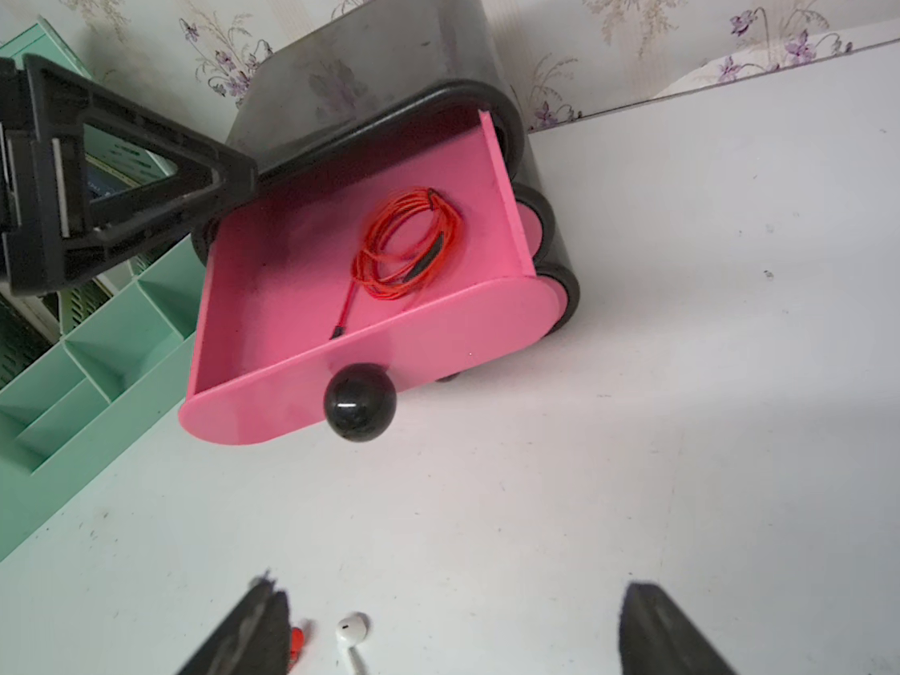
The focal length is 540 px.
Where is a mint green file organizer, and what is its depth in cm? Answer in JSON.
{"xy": [9, 466], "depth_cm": 45.1}
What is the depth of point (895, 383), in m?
0.271
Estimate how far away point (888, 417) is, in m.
0.264
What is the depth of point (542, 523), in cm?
30.0
